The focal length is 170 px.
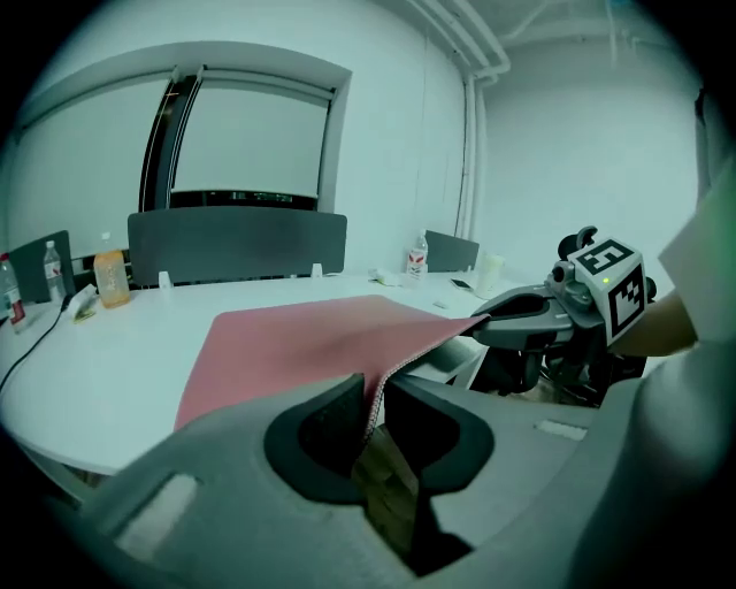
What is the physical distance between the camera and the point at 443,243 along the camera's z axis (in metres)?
0.984

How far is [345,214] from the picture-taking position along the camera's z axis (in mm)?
707

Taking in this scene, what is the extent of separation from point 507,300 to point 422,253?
415 mm

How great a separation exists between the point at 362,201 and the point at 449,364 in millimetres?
729

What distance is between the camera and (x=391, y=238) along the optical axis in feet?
2.933

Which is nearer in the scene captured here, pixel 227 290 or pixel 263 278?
pixel 227 290

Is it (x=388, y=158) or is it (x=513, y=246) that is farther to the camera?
(x=513, y=246)

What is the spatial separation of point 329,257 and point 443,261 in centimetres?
73.9

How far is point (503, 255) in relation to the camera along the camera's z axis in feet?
3.976

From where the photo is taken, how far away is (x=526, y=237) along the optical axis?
3.466 ft

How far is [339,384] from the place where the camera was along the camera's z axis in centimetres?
9.0

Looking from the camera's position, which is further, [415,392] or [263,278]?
[263,278]

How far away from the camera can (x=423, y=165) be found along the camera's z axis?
87.2 centimetres

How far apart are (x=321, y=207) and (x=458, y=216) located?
3.431 feet

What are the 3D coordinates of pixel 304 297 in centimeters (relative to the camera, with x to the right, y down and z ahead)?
(-17.7, 1.7, 45.8)

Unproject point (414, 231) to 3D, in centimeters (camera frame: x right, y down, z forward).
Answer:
(27.1, -35.2, 98.0)

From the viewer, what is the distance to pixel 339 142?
59.5cm
